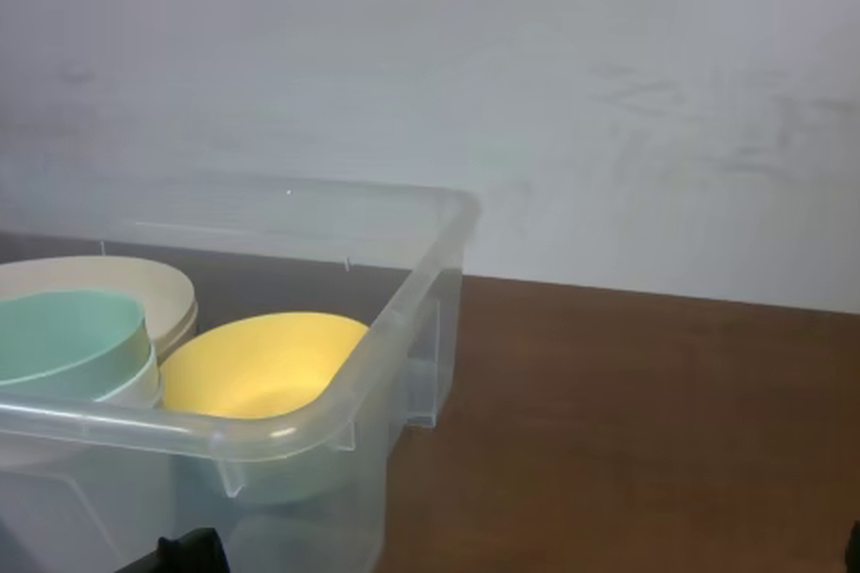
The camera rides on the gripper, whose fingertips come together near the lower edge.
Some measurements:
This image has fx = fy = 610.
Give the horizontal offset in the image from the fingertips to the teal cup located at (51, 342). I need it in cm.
Probably 20.9 centimeters to the left.

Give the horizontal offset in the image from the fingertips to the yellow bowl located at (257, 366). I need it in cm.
Probably 16.7 centimeters to the left.

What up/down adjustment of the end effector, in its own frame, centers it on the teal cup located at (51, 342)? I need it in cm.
You'd move 4.2 centimeters down.

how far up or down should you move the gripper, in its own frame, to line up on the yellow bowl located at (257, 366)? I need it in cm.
Shift 10.3 centimeters down.

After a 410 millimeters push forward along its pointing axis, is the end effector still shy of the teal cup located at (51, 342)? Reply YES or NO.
NO

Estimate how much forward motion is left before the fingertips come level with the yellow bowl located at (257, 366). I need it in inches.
10.4 inches from the fingertips.

